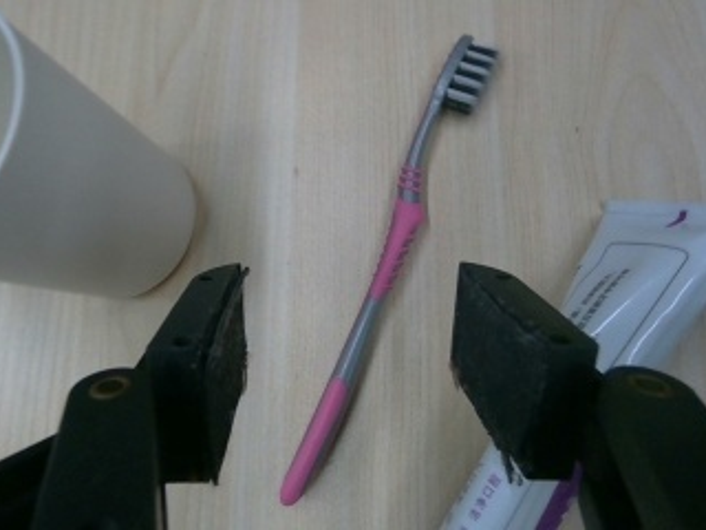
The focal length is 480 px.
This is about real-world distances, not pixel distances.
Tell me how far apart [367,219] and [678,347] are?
11.0 centimetres

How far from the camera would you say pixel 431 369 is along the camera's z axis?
0.172m

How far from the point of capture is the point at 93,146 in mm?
135

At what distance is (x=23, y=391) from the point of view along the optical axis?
0.204 m

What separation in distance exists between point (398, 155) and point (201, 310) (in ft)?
0.417

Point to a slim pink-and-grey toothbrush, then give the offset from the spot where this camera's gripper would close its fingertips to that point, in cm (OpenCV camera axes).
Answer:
[382, 266], offset (1.0, -0.7, 5.8)

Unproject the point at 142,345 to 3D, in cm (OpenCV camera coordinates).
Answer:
(-9.0, 3.4, 19.6)

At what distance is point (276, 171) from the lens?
19.9 centimetres

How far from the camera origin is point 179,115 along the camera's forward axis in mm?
215

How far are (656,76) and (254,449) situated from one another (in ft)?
0.646

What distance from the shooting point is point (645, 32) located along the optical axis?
0.588ft

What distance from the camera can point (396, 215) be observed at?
17.6cm

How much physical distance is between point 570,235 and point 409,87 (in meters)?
0.083

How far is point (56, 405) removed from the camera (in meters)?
0.200

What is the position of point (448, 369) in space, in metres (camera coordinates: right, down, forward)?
(0.033, 0.037, 0.171)

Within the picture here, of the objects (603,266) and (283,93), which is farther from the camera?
(283,93)

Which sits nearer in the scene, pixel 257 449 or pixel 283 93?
pixel 257 449
